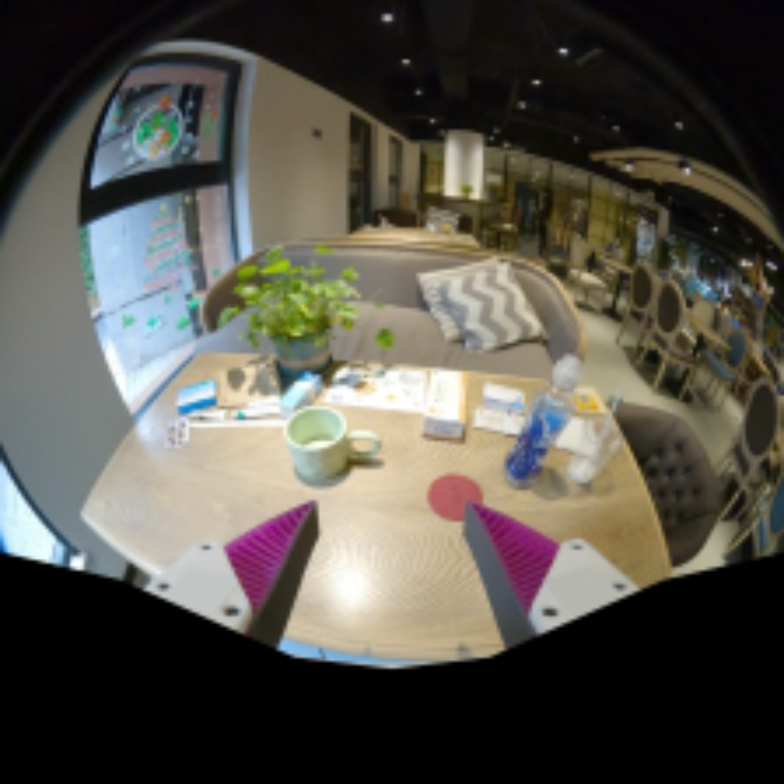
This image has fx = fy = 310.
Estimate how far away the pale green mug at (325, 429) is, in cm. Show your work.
Actual span ≈ 11.9 cm
Edge pixels: (314, 407), (346, 469)
Apparent span = sqrt((346 - 314)^2 + (469 - 407)^2) = 70 px
Depth = focal length * actual span / apparent span = 310 * 11.9 / 70 = 52.7 cm
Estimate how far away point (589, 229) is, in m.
4.632
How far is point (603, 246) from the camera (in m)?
4.689
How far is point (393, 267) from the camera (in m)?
1.517
